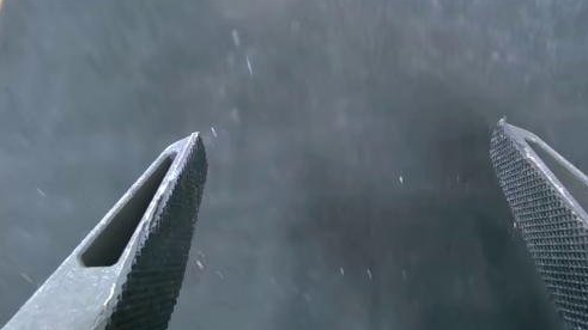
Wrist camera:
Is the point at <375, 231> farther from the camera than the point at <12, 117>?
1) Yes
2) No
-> 2
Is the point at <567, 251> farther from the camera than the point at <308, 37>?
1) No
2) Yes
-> 1
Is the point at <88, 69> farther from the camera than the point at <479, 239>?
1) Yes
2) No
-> 1
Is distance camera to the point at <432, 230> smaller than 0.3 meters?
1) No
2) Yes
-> 2
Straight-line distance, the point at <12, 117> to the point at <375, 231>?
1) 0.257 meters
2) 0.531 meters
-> 1
